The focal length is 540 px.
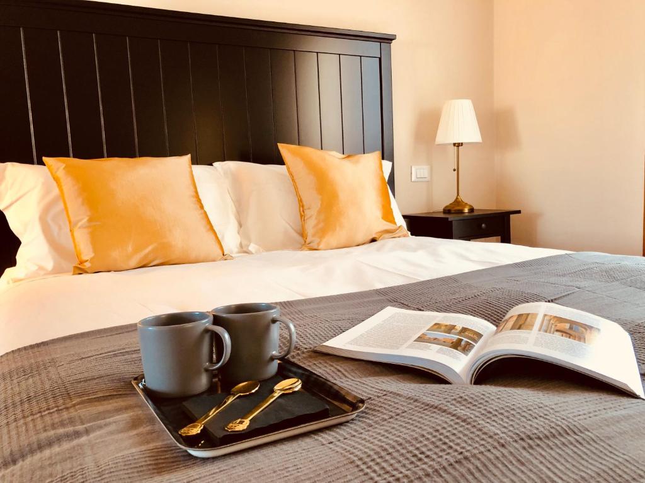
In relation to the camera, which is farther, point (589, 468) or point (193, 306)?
point (193, 306)

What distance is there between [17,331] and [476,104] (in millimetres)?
2997

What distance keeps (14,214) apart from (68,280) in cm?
49

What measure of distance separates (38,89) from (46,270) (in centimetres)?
77

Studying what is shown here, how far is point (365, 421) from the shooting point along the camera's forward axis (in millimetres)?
576

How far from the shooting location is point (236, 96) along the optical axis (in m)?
2.43

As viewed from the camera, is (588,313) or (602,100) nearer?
(588,313)

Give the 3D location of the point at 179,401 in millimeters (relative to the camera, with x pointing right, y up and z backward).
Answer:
(-168, -187, -633)

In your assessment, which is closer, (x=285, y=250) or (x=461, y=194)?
(x=285, y=250)

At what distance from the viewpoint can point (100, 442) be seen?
1.81ft

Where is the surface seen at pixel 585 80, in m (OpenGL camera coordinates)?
(1.42, 0.87, -2.93)

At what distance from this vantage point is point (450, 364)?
719 millimetres

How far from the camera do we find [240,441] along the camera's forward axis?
52cm

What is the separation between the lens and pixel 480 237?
9.44 feet

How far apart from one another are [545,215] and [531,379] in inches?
109

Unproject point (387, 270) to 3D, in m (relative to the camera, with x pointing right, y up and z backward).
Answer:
(0.18, -0.08, -1.52)

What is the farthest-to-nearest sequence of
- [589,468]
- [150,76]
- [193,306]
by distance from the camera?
[150,76], [193,306], [589,468]

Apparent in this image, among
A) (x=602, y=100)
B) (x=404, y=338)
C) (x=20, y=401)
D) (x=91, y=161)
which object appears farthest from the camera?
(x=602, y=100)

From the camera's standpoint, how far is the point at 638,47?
2.68 m

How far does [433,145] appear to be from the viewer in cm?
322

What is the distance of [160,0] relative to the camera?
91.0 inches

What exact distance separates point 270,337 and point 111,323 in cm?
50

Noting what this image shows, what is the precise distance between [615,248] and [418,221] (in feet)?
3.47
